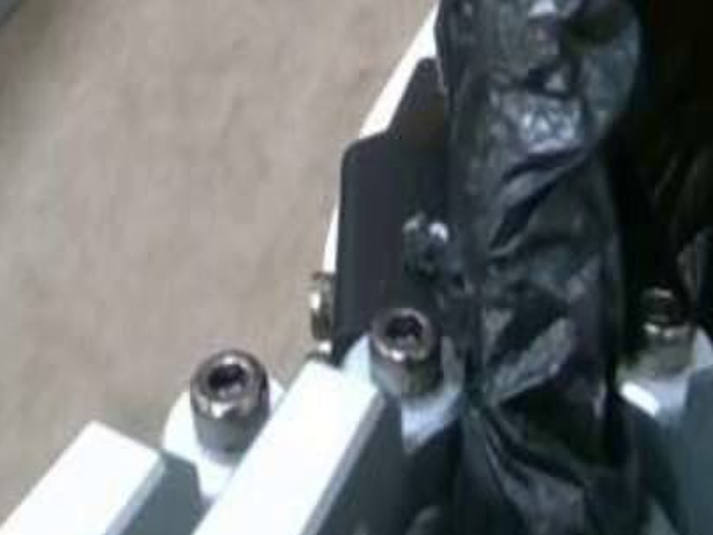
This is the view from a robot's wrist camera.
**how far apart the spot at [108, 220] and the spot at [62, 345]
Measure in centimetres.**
7.5 cm.

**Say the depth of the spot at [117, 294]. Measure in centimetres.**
56.6 cm.

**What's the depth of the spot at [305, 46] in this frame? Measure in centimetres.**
62.8 cm.

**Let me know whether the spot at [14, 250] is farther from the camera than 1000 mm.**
No.

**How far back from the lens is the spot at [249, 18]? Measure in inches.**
25.8 in.

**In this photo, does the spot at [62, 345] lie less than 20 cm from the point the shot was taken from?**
No.

